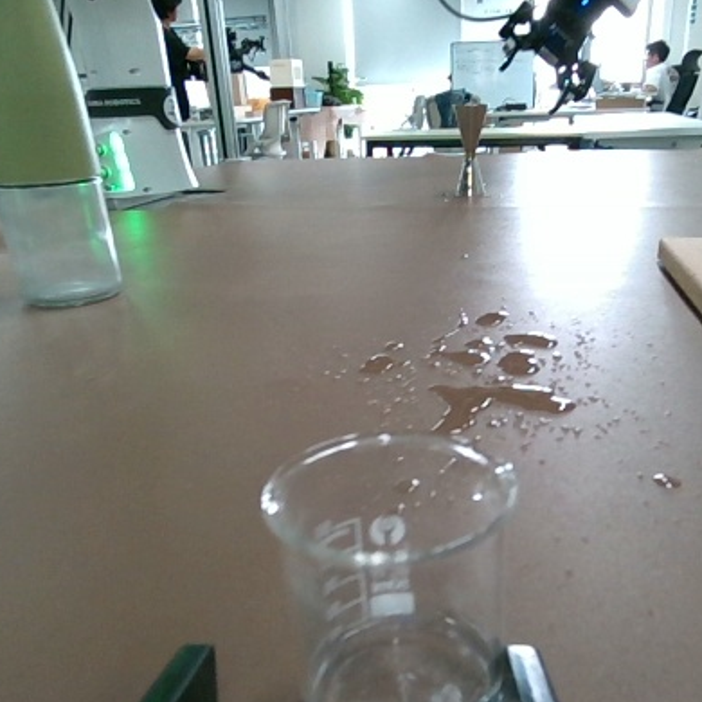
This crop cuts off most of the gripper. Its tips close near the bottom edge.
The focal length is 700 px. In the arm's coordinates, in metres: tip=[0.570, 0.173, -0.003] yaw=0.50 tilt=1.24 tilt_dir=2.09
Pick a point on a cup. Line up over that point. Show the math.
Cup: pixel (387, 521)
Going straight down, the gripper lands at: (363, 678)
Gap right in the picture ≈ 0.004 m
Gap up in the picture ≈ 0.071 m
Picture right, in the arm's axes = (cos(yaw), sin(yaw)) = (cos(0.50), sin(0.50)) = (0.878, 0.479)
Picture up, in the arm's axes = (-sin(yaw), cos(yaw)) = (-0.479, 0.878)
Move = gap right * picture right + gap up * picture up = 0.004 * (0.878, 0.479) + 0.071 * (-0.479, 0.878) = (-0.030, 0.064) m
Target = tip + move = (0.570, 0.173) + (-0.030, 0.064) = (0.540, 0.237) m
Distance to move = sqrt((-0.030)^2 + 0.064^2) = 0.071 m
Lined up to begin with (within 0.02 m)? 0.071 >= 0.02, so no
